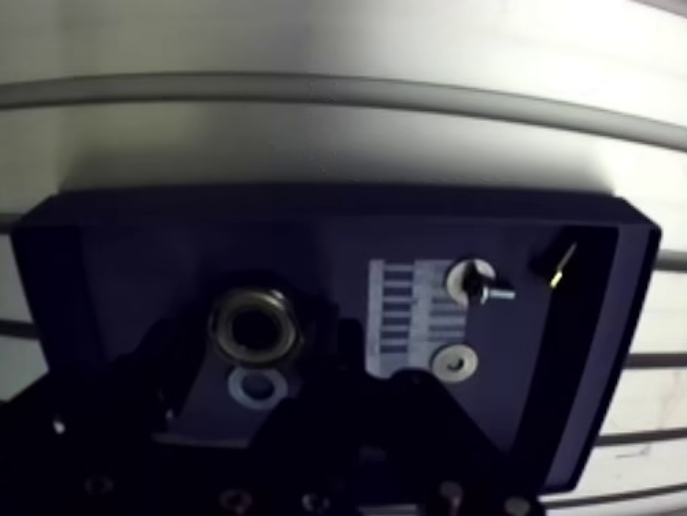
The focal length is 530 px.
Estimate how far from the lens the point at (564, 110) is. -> 16 cm
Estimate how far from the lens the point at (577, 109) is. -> 16 cm
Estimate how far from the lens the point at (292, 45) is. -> 15 cm
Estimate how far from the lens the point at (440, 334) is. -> 19 cm
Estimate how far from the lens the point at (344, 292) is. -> 18 cm
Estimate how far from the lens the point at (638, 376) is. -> 21 cm
